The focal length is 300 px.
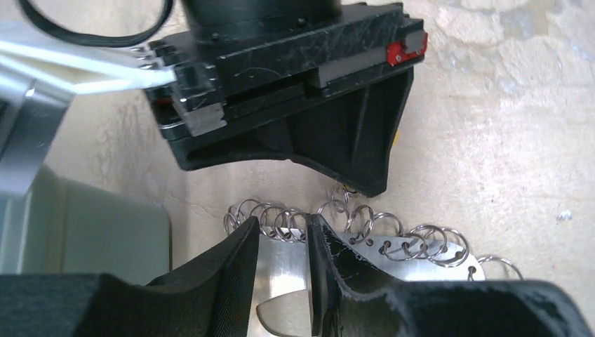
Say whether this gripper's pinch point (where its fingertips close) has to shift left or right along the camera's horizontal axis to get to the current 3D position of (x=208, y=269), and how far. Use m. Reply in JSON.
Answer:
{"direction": "left", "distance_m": 0.017}

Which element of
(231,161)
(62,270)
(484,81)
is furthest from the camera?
(484,81)

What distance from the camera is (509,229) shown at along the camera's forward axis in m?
0.166

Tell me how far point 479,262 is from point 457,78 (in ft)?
0.371

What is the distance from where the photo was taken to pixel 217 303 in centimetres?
6.9

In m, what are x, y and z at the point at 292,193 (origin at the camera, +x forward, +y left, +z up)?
(0.202, 0.006, -0.015)

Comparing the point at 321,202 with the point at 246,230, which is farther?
the point at 321,202

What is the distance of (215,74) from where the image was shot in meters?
0.076

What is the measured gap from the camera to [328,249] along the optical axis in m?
0.100

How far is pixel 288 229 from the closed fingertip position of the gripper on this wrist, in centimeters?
5.1

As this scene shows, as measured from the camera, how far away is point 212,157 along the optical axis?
100mm

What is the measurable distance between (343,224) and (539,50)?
161mm

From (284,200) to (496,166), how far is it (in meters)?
0.130

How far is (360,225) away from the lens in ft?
0.610

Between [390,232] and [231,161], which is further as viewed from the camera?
[390,232]

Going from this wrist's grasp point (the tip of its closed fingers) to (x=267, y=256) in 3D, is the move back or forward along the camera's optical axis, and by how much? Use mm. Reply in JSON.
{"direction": "forward", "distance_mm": 48}

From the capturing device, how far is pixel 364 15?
0.095 m

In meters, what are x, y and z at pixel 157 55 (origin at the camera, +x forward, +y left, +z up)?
(0.092, 0.045, 0.036)

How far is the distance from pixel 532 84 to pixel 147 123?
275 millimetres

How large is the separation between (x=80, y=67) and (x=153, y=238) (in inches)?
5.38

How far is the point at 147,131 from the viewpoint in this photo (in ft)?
0.802

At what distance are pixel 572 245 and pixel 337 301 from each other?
171 millimetres

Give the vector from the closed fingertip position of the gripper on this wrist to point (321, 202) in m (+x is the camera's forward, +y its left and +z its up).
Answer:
(0.047, -0.020, 0.004)

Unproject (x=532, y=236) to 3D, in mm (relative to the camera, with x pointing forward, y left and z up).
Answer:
(162, -125, -35)

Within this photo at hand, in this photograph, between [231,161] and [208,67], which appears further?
[231,161]

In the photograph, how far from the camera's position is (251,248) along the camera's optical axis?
0.113m

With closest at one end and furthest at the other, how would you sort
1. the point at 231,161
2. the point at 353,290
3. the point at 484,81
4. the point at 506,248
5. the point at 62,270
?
1. the point at 353,290
2. the point at 231,161
3. the point at 62,270
4. the point at 506,248
5. the point at 484,81
